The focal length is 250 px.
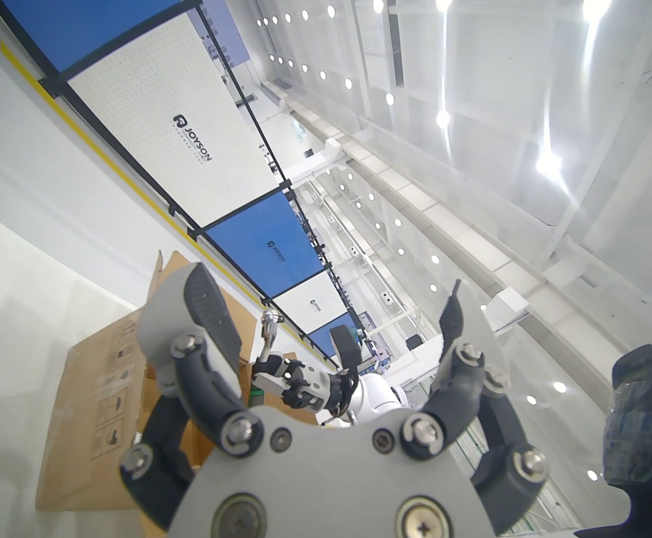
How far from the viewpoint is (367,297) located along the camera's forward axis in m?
7.14

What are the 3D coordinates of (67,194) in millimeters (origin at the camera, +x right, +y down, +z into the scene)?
(-1487, -412, 1259)

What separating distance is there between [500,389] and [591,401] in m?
6.94

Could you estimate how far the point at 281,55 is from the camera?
829.5 cm

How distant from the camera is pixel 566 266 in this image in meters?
4.47

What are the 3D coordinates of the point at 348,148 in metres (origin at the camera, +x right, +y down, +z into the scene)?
(0.488, -3.927, 7.900)

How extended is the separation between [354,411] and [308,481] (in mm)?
396

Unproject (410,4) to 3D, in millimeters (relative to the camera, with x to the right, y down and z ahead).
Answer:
(1479, -5093, 4292)

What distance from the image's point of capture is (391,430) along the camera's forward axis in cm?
6.1

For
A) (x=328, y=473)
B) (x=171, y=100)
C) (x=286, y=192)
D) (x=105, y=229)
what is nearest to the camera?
(x=328, y=473)

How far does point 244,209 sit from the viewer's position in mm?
2560

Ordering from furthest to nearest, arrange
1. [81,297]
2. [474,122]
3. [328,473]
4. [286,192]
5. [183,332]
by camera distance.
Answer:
[474,122], [286,192], [81,297], [183,332], [328,473]

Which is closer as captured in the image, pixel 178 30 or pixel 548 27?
pixel 178 30

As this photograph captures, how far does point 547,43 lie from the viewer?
3.00 m

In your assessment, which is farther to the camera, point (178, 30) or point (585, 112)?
point (585, 112)

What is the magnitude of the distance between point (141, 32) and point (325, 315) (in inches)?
157.56

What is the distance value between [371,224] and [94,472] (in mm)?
8467

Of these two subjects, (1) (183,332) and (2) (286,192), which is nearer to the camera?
(1) (183,332)

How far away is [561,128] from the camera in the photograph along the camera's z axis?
11.487 feet

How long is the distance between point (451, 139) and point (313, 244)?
4.36 metres

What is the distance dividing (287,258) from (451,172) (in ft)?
15.59

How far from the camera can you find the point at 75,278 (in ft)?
1.47

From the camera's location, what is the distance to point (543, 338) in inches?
189.67
